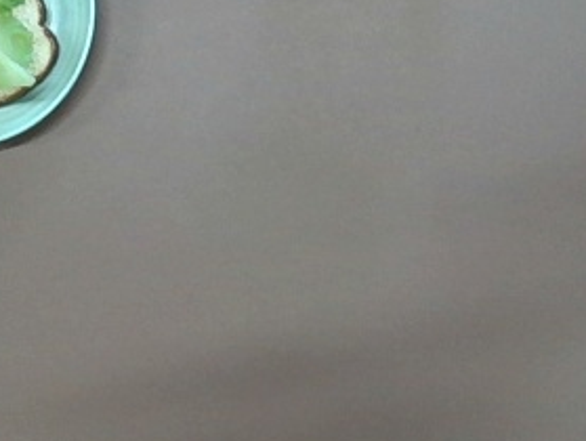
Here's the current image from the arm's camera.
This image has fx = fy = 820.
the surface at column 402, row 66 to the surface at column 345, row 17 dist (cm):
5.5
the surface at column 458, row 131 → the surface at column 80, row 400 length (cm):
35.3
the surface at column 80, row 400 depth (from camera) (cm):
62.2
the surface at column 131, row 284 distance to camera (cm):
61.6
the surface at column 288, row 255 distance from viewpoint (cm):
61.6
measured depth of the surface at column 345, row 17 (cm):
60.4
